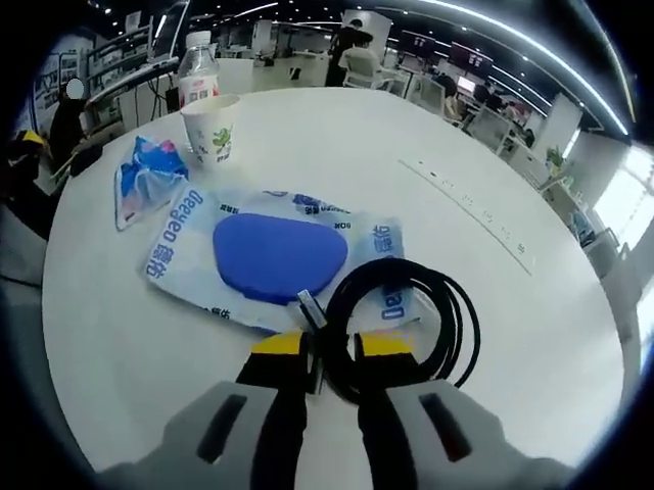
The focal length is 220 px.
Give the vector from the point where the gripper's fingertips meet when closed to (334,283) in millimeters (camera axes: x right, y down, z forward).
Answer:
(-8, -26, 24)

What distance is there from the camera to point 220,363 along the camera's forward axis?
0.11 meters

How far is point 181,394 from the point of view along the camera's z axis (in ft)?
0.28

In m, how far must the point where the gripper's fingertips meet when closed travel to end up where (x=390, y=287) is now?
0.04

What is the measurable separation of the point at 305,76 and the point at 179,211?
15.819 ft

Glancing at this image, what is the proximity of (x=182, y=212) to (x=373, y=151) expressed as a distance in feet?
0.93

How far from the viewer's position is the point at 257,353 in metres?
0.08

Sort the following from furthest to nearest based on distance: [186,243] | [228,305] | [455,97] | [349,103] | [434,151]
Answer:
[455,97]
[349,103]
[434,151]
[186,243]
[228,305]

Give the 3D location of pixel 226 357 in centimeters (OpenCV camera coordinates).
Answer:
(-6.6, 7.5, 11.2)

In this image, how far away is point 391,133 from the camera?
15.79 inches

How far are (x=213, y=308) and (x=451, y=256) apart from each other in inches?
8.75

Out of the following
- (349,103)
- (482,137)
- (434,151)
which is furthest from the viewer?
(482,137)

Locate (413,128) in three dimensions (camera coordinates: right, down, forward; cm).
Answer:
(21.3, -29.1, 47.1)

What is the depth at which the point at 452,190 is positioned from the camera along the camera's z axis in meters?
0.30

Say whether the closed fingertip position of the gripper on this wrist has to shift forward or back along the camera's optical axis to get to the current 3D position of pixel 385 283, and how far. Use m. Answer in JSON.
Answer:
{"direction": "forward", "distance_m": 0.020}

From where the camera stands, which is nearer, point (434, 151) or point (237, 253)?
point (237, 253)

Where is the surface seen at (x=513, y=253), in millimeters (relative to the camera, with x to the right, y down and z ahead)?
(271, 18, 234)

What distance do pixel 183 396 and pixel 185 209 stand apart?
0.485 feet

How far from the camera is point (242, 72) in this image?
1.30 metres

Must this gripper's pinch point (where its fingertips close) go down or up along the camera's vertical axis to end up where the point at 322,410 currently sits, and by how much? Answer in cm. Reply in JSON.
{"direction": "down", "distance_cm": 4.9}

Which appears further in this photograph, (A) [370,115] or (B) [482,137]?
(B) [482,137]

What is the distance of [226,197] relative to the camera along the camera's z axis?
0.18 m

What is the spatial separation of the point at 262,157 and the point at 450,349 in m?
0.28

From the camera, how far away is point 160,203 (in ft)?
0.57

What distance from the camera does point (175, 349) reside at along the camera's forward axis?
10.4 centimetres

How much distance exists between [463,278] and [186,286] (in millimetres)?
245

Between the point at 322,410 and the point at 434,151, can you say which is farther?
the point at 434,151
